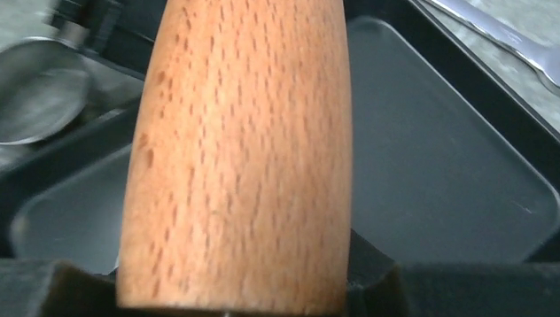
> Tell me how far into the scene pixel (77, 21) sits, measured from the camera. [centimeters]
20.0 cm
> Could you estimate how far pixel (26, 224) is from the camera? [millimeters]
248 mm
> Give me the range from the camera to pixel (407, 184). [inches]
10.1 in
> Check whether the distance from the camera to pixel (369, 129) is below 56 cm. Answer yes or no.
yes
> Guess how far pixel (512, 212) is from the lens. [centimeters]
24.9 cm
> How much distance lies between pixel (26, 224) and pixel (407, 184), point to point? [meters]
0.249 m
